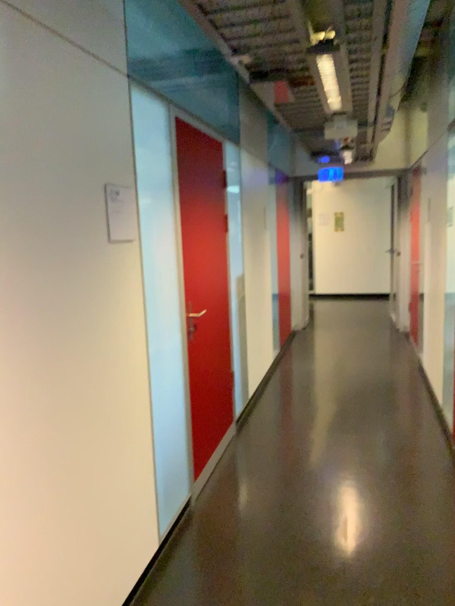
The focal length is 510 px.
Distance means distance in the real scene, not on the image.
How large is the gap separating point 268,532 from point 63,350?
5.03ft

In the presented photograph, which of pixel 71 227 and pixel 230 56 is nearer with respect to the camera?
pixel 71 227

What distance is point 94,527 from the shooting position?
1802 millimetres

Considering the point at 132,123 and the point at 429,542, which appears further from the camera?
the point at 429,542

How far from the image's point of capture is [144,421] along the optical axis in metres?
2.21

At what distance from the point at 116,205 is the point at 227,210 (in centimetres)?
173

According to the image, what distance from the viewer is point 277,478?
307 cm

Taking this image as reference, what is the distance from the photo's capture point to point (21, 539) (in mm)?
1410

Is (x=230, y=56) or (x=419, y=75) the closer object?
(x=230, y=56)

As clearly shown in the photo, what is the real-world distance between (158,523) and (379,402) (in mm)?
2476

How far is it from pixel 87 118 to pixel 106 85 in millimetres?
227

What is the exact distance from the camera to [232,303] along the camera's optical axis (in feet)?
12.3

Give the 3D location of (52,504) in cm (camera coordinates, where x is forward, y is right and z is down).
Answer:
(155, -53, 63)

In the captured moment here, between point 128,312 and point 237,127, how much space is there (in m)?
2.35

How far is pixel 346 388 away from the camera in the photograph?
15.4ft

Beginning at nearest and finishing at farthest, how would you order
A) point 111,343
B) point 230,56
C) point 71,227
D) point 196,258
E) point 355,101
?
point 71,227, point 111,343, point 230,56, point 196,258, point 355,101

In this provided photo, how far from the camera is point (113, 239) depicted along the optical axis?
1.95 m

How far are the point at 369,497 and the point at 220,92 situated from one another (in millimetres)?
2934

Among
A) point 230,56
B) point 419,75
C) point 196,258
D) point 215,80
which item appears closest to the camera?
point 230,56

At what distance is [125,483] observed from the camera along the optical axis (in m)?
2.04

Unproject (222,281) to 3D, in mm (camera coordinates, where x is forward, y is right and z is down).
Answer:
(3473, -26, -100)

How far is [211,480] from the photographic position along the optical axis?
3078mm

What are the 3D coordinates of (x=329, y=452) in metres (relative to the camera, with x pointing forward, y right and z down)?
(3.38, 0.69, 1.04)
